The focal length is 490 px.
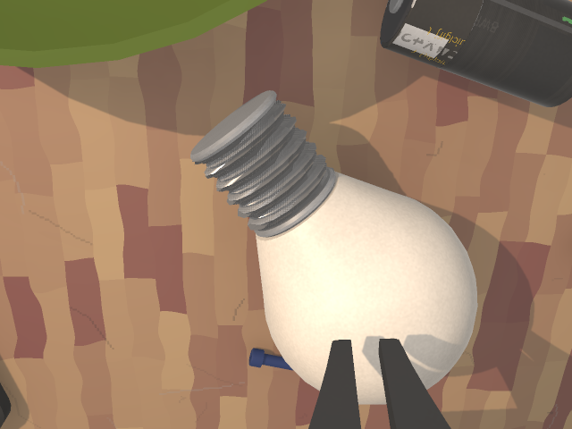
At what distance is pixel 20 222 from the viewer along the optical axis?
153 millimetres

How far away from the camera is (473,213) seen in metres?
0.160

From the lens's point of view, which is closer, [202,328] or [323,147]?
[323,147]

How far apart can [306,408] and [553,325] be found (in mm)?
98

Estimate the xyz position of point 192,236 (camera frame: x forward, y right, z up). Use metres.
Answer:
(0.158, -0.029, -0.007)

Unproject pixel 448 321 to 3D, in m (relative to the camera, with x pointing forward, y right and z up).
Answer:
(0.111, 0.037, -0.024)

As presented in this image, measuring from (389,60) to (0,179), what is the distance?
11.7cm

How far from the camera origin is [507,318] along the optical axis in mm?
177

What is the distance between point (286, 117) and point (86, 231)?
0.077m

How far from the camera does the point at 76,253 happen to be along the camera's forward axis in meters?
0.158

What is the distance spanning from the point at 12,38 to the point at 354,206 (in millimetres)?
77

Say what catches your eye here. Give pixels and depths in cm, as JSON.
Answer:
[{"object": "bolt", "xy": [266, 359], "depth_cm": 17.2}, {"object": "battery", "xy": [501, 43], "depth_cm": 11.5}, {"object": "bulb", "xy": [340, 254], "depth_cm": 11.0}]

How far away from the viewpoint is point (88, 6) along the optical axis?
0.103 metres

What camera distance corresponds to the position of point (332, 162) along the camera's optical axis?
151mm

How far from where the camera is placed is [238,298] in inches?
6.58

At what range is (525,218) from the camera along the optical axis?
161 millimetres

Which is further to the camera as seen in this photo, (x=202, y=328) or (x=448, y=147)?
(x=202, y=328)
